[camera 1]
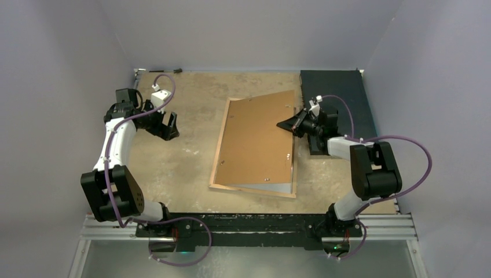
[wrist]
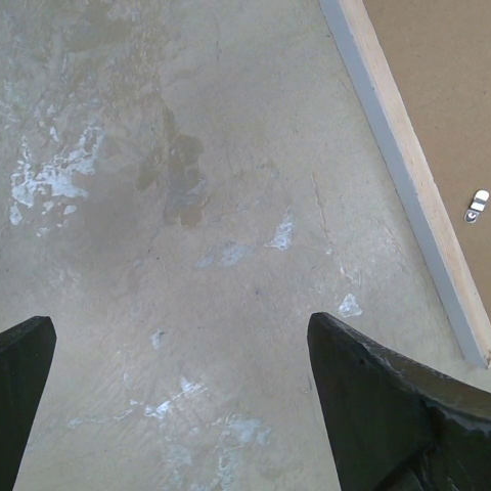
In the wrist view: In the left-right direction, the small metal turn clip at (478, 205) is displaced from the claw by 201 millimeters to the right.
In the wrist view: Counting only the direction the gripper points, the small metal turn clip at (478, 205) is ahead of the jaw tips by 148 millimeters.
